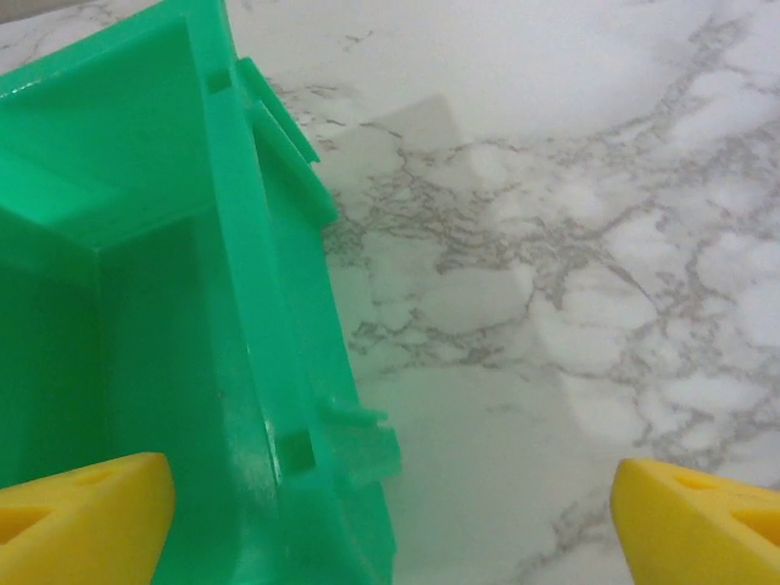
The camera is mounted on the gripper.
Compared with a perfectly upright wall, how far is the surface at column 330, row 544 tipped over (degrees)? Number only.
65
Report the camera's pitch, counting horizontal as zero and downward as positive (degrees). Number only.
68
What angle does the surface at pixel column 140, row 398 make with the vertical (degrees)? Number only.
89
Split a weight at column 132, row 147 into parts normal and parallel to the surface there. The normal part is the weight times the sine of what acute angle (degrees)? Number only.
1
